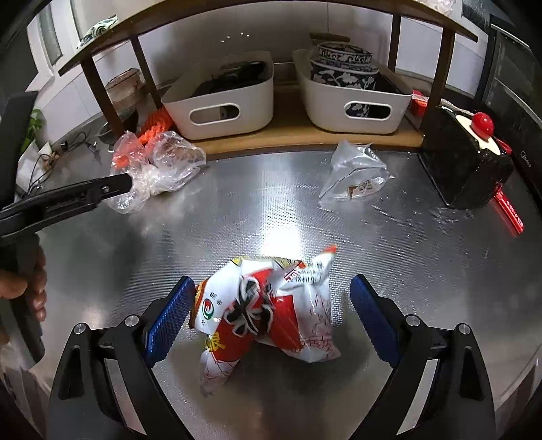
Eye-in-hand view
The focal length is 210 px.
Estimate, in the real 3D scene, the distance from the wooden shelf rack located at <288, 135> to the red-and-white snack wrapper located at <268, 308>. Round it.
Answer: ~8 inches
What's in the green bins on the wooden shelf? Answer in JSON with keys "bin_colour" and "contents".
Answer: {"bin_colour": "white, not green", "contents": "dark items"}
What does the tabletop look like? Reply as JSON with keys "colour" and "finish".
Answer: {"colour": "dark grey", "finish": "slightly shiny"}
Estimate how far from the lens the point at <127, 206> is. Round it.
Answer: ~7 inches
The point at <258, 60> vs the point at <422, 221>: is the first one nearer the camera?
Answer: no
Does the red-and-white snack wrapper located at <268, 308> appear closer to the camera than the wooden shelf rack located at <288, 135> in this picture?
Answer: yes
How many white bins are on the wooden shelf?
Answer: Two bins
